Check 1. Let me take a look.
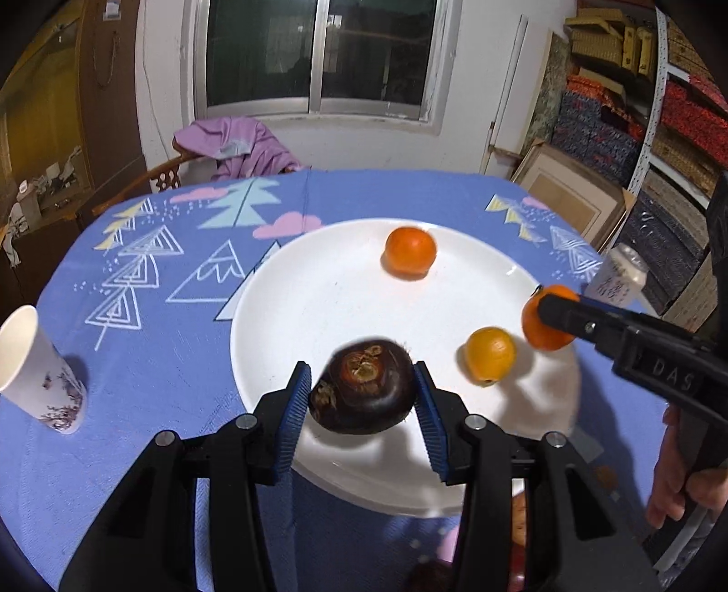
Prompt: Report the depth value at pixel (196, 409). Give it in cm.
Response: From the viewpoint of this photo, pixel (196, 409) is 15.3 cm away.

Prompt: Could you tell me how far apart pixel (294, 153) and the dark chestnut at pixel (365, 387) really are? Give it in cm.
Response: Going straight from pixel (294, 153) to the dark chestnut at pixel (365, 387) covers 125.4 cm.

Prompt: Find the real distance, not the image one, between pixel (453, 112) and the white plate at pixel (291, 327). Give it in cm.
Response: The 3D distance between pixel (453, 112) and the white plate at pixel (291, 327) comes to 135.4 cm.

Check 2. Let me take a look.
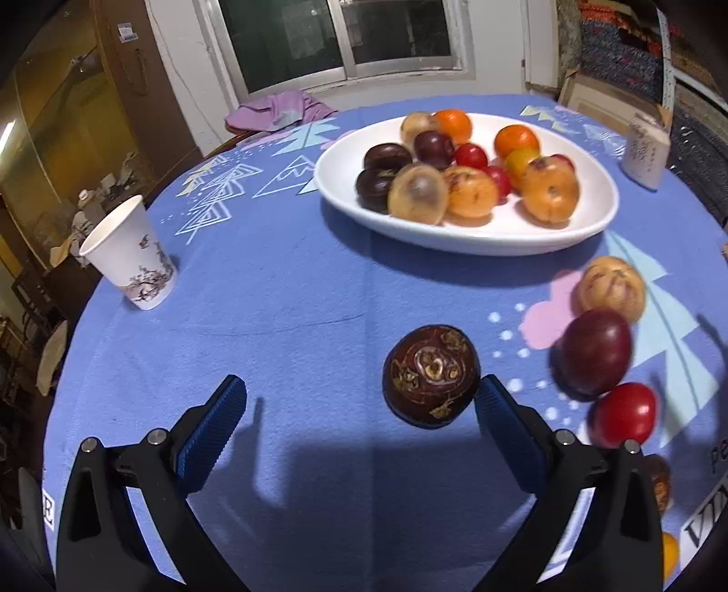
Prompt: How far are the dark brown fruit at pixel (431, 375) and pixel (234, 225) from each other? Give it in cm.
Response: The vector from the dark brown fruit at pixel (431, 375) to pixel (234, 225) has a length of 23.6 cm.

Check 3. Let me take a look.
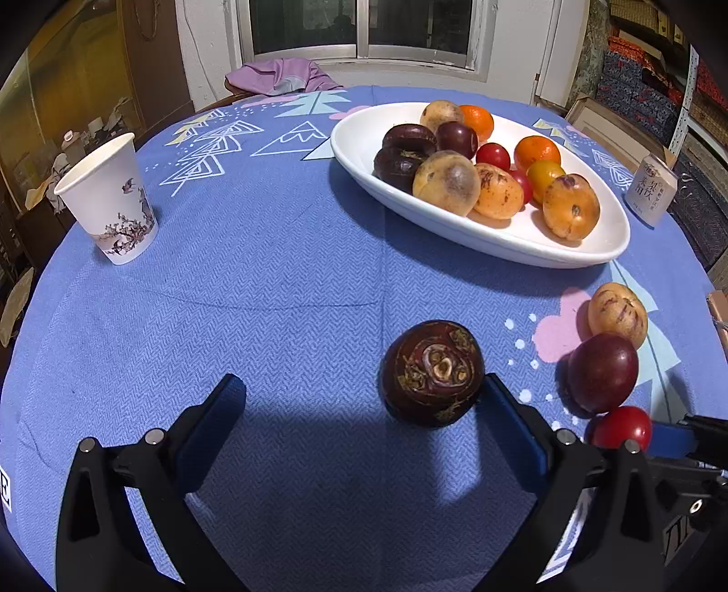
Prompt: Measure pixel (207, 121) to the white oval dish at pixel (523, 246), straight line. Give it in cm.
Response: Taking depth into account, pixel (207, 121) and the white oval dish at pixel (523, 246) are 47.7 cm apart.

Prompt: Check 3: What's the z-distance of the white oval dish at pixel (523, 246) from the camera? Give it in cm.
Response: From the look of it, the white oval dish at pixel (523, 246) is 11.1 cm from the camera.

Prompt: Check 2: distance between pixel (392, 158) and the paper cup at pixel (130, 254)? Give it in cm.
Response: Taking depth into account, pixel (392, 158) and the paper cup at pixel (130, 254) are 21.8 cm apart.

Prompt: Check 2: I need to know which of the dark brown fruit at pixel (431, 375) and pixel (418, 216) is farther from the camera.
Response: Between the dark brown fruit at pixel (431, 375) and pixel (418, 216), the object deeper in the scene is pixel (418, 216).

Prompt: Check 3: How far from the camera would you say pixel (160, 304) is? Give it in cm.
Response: Seen from the camera, pixel (160, 304) lies at a depth of 13.6 cm.

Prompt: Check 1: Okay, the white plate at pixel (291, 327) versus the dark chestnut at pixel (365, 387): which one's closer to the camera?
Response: Out of the white plate at pixel (291, 327) and the dark chestnut at pixel (365, 387), closest to the camera is the dark chestnut.

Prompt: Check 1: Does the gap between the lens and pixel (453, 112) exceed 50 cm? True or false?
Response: true

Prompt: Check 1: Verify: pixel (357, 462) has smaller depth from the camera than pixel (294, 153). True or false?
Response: true

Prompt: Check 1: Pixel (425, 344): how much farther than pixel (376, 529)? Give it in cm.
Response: Relative to pixel (376, 529), pixel (425, 344) is further back by 8.9 cm.

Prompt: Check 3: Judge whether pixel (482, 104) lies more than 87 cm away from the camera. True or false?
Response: false

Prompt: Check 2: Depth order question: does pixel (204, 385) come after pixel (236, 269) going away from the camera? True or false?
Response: false

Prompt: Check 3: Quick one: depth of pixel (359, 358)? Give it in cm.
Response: Looking through the camera, pixel (359, 358) is about 12.1 cm away.

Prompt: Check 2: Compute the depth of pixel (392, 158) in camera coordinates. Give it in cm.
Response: The z-distance from the camera to pixel (392, 158) is 19.4 cm.

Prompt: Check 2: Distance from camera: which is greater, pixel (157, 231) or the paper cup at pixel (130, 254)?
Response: Comparing the paper cup at pixel (130, 254) and pixel (157, 231), the more distant object is pixel (157, 231).

